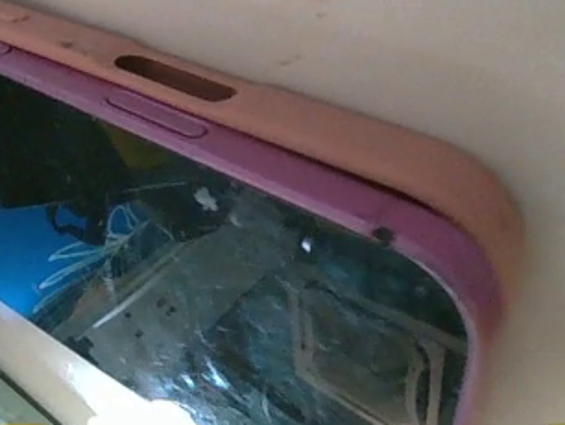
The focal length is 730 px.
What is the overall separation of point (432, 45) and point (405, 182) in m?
0.016

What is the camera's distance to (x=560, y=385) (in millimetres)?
101

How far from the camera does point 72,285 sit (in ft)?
0.464

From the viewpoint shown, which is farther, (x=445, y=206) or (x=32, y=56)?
(x=32, y=56)

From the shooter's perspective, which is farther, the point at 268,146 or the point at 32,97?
the point at 32,97

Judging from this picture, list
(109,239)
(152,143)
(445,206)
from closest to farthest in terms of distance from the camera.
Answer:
(445,206) → (152,143) → (109,239)

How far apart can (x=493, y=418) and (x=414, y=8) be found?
6.6cm

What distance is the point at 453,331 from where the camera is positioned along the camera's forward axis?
83mm

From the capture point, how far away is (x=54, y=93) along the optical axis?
4.15 inches

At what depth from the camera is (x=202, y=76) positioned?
0.104 m

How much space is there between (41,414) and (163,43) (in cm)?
18.1

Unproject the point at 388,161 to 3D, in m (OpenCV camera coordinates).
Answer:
(0.013, -0.006, 0.086)

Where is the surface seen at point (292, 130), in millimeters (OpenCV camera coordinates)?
(1, -10, 91)

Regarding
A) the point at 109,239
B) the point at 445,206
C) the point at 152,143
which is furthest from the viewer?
the point at 109,239

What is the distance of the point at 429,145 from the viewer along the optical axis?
0.089m

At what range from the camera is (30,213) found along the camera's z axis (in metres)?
0.140

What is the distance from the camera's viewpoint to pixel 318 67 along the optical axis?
0.095 m

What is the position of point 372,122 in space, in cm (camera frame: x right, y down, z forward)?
(1.1, -1.1, 9.3)

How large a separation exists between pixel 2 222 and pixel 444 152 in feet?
0.318

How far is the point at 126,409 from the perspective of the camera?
0.203 meters
